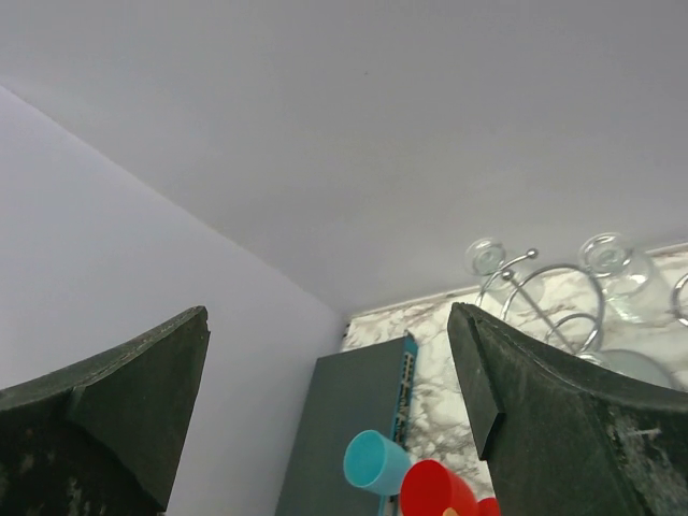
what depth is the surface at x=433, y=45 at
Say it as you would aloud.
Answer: Fifty-two centimetres
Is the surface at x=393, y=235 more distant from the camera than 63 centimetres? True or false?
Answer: True
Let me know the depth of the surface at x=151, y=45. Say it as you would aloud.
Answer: Sixty-four centimetres
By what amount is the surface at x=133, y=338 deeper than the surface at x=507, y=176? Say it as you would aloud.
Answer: Seventeen centimetres
